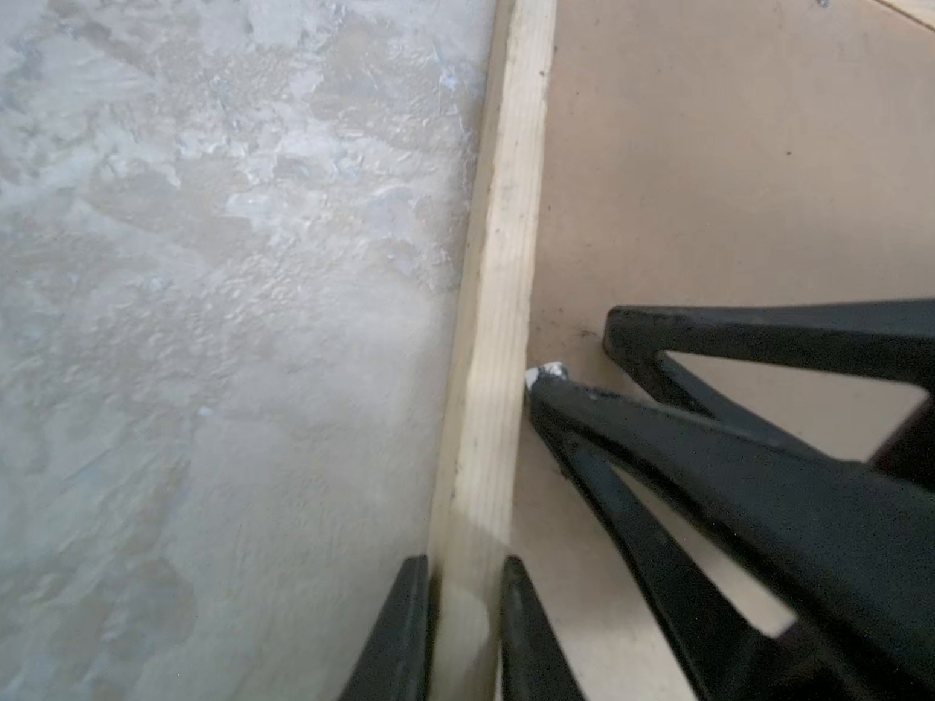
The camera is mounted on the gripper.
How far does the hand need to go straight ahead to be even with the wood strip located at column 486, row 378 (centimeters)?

2.0

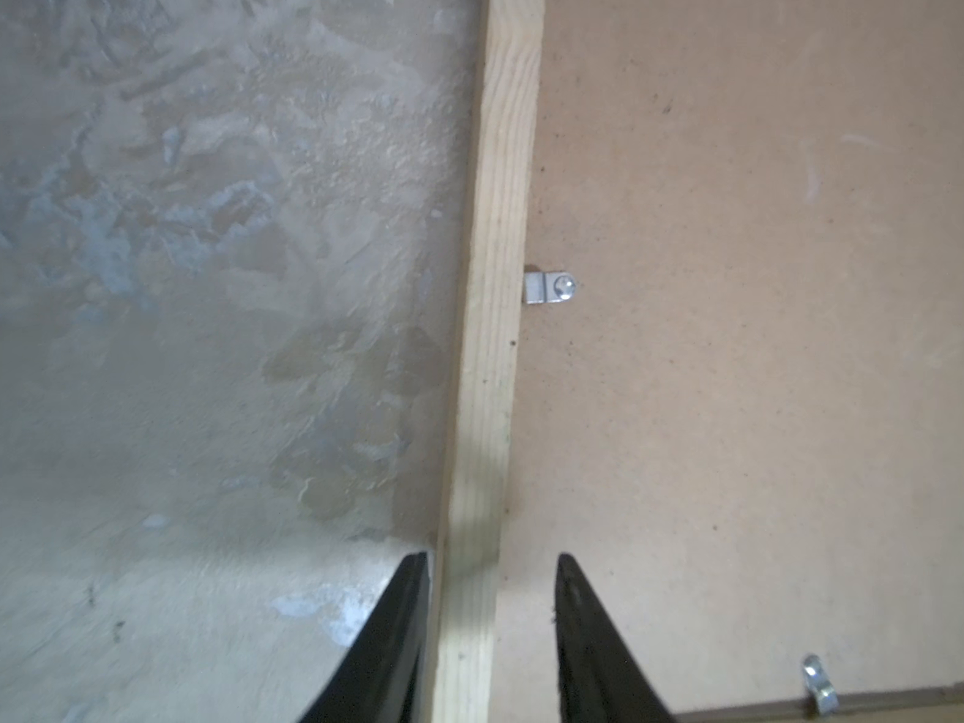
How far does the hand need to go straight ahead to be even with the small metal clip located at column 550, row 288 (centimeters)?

5.4

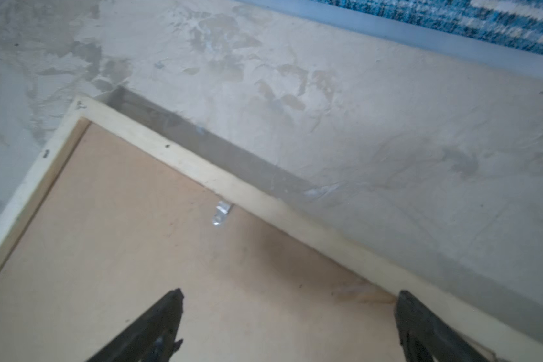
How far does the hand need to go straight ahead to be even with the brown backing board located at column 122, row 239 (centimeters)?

6.4

